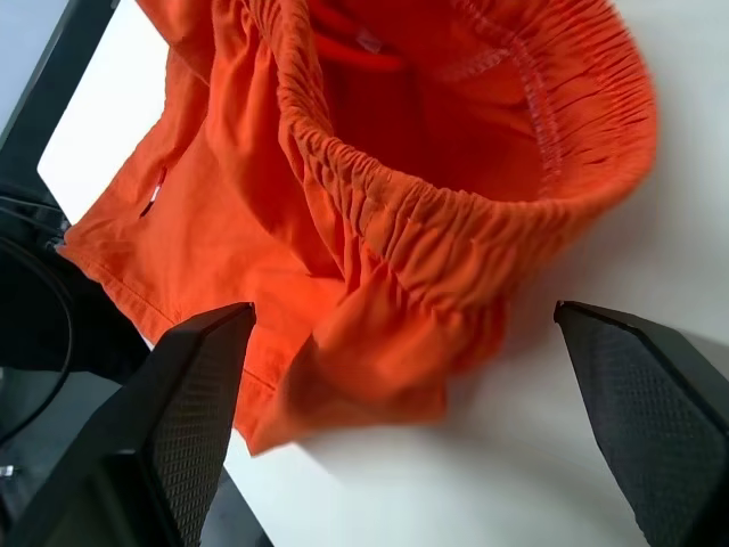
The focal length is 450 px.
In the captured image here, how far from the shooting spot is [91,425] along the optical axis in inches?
2.35

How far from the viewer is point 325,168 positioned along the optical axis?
8.0 cm

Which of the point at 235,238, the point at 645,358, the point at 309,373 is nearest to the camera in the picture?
the point at 645,358

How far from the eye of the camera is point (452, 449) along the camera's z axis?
0.121m

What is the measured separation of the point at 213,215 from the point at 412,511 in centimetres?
14.1

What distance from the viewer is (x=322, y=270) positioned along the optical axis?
0.149 metres

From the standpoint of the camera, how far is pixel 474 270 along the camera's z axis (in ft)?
0.259

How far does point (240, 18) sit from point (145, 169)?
0.504 feet

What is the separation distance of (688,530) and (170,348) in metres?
0.083

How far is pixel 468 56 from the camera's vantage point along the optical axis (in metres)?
0.124

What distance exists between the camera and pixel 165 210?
22.5cm

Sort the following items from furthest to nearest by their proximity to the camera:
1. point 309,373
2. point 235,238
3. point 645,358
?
point 235,238
point 309,373
point 645,358

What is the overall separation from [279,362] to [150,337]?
0.091 metres

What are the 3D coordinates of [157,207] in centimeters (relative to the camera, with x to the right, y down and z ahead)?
(-10.6, -3.5, 23.2)

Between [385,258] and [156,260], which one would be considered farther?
[156,260]

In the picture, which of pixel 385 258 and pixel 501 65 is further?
pixel 501 65

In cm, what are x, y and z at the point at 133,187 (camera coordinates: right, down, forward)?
(-13.0, -5.1, 25.4)

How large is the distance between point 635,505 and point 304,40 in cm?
10.6

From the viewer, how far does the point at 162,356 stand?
0.073 m

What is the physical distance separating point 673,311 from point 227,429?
0.326 feet

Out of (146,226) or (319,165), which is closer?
(319,165)

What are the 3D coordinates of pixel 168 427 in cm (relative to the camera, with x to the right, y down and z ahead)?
(-2.7, 2.1, 6.2)

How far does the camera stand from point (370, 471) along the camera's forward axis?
0.444 ft
